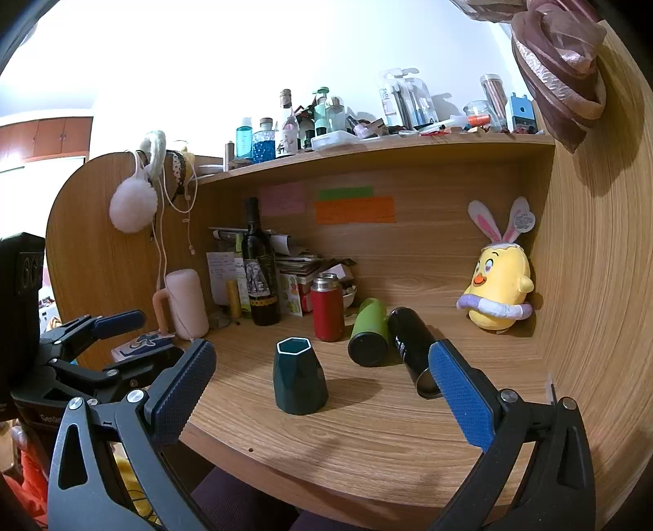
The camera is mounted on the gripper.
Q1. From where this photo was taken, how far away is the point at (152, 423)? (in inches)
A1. 2.2

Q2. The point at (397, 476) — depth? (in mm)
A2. 182

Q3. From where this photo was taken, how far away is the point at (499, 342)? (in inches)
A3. 15.1

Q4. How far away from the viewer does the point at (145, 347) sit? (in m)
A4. 0.406

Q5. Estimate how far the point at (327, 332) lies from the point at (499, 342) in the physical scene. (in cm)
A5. 34.7

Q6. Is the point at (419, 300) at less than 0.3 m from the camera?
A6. no

